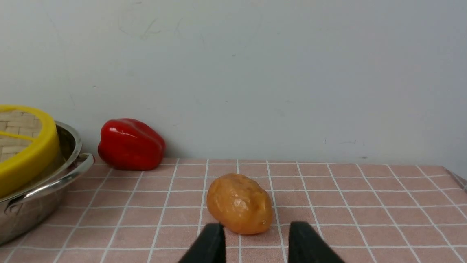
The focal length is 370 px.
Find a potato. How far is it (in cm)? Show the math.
Location: (240, 203)
Edge pixels: (212, 181), (269, 228)
Size in the image = √((269 − 212)² + (228 − 181)²) = 74 px
Real size ≈ 8.3 cm
Distance = focal length × real size ÷ size in the image = 370 × 8.3 ÷ 74 = 41.5 cm
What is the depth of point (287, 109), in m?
0.55
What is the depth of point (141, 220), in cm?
43.7
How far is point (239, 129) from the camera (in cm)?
56.8
